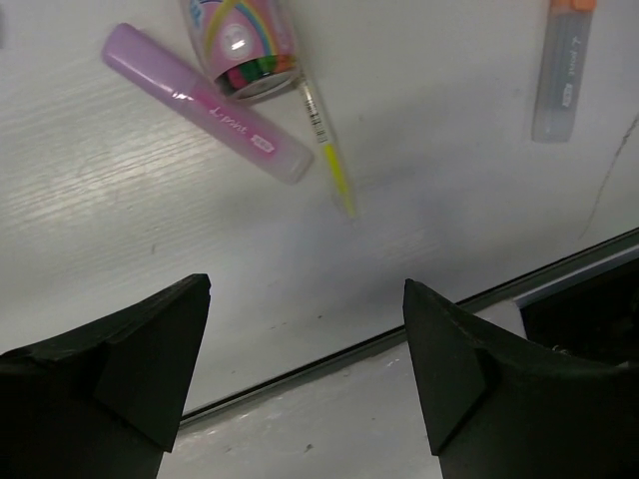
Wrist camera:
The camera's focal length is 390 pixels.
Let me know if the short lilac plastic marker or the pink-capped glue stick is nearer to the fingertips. the short lilac plastic marker
